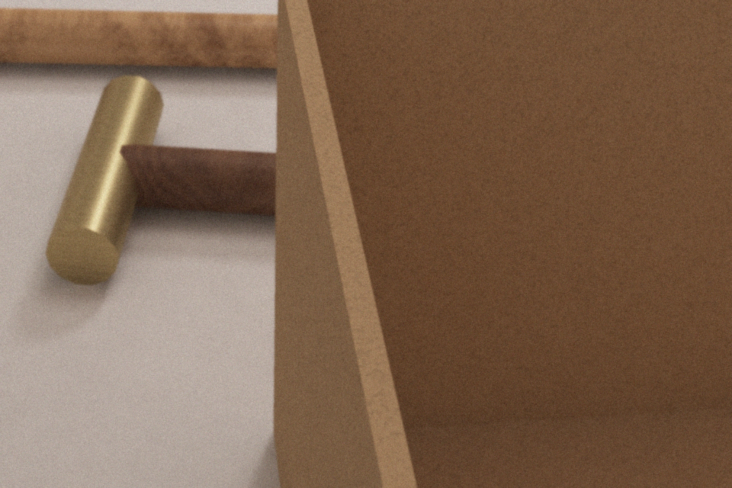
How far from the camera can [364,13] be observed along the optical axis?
403 mm

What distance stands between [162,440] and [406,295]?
98 mm

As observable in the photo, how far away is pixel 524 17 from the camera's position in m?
0.411

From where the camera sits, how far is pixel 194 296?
55.4 cm

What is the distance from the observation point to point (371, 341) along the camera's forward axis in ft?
0.899

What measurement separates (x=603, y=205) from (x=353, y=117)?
85 mm

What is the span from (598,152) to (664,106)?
2.3cm

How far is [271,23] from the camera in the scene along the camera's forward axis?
0.676 meters

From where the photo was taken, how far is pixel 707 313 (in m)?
0.485

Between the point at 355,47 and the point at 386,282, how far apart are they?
0.083m

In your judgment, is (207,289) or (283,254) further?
(207,289)

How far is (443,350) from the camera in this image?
0.479 m

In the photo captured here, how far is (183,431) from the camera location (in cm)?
49.6

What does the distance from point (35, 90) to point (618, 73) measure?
1.074 ft

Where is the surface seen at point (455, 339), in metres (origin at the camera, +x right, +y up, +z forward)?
(0.029, -0.031, 0.477)

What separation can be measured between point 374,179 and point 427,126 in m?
0.023

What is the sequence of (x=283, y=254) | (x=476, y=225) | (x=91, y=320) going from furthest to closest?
(x=91, y=320) → (x=476, y=225) → (x=283, y=254)

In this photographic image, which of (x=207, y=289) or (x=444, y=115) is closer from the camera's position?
(x=444, y=115)

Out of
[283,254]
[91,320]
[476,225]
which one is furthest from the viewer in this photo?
[91,320]

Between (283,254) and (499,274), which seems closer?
(283,254)

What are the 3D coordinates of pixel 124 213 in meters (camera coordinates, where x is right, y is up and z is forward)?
(-0.091, 0.011, 0.562)

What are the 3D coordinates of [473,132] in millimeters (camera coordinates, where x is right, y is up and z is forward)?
(31, 32, 431)

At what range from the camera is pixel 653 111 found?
0.435 metres
